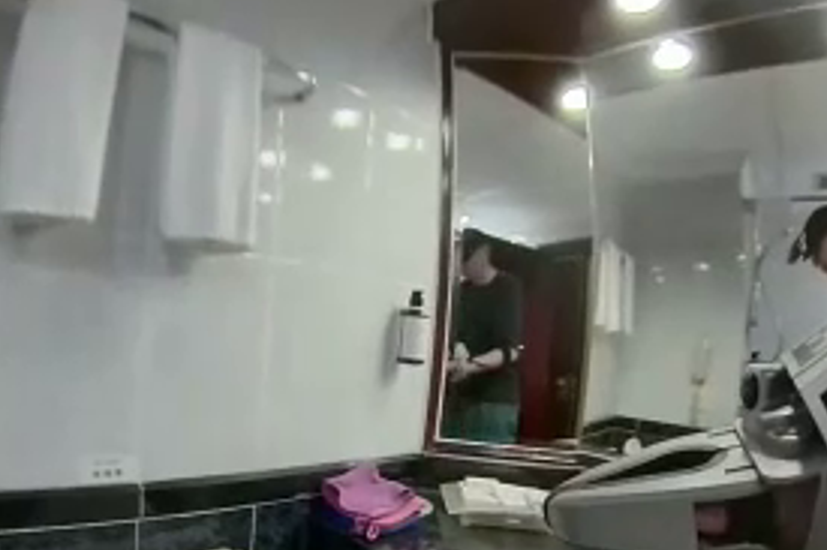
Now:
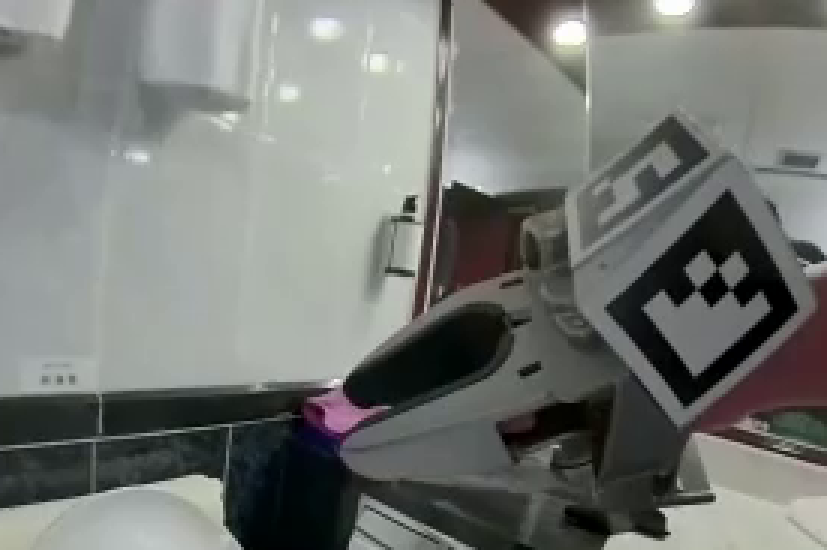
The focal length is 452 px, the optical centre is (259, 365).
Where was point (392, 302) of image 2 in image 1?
[405, 388]
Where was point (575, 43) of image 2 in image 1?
[580, 108]
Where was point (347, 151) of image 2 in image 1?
[354, 257]
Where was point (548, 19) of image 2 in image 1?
[553, 87]
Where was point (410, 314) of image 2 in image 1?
[425, 398]
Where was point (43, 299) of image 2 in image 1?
[94, 411]
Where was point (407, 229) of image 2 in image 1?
[415, 321]
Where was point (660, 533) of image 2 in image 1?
out of view
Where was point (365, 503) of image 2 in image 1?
out of view
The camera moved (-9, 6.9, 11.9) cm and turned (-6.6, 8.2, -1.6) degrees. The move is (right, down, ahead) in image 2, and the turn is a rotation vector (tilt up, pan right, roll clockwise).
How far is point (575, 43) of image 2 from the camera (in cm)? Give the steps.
Match in image 1: (580, 108)
Lens distortion: too large to triangulate
Depth ≈ 85.0 cm
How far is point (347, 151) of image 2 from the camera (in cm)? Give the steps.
Match in image 1: (354, 257)
Lens distortion: too large to triangulate
Depth ≈ 78.8 cm
